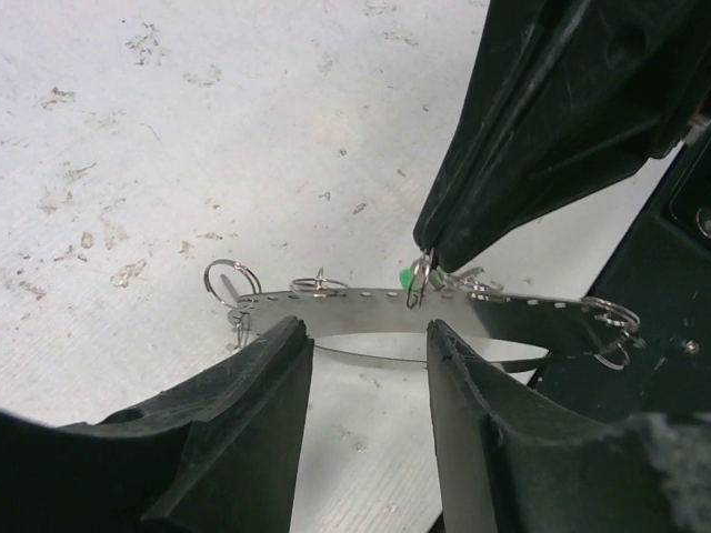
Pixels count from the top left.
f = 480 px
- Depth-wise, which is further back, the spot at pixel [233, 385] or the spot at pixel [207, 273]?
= spot at pixel [207, 273]
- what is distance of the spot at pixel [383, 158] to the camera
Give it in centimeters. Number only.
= 34.3
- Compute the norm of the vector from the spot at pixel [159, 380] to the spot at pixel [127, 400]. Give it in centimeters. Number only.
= 1.9
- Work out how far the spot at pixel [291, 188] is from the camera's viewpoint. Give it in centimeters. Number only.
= 32.4
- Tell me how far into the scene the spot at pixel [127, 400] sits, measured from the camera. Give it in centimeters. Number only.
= 26.4
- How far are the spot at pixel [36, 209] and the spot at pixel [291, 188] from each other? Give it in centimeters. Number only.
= 15.2
